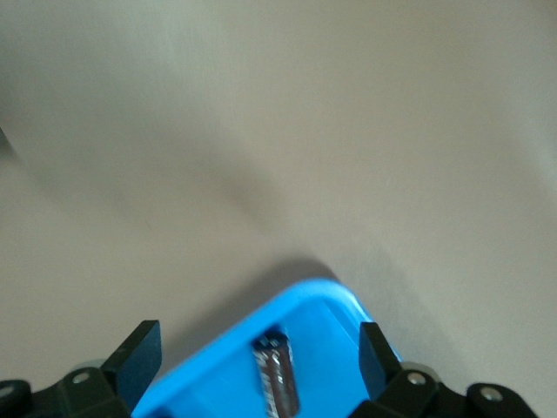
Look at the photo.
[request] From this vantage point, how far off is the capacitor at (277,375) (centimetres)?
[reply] 26.2 centimetres
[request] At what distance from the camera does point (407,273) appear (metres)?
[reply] 0.280 metres
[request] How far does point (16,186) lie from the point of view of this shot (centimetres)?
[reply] 25.7 centimetres
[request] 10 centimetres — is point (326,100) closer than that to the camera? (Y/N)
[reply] N
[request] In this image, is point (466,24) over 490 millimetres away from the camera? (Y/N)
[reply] N
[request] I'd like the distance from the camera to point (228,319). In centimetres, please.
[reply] 27.8 centimetres
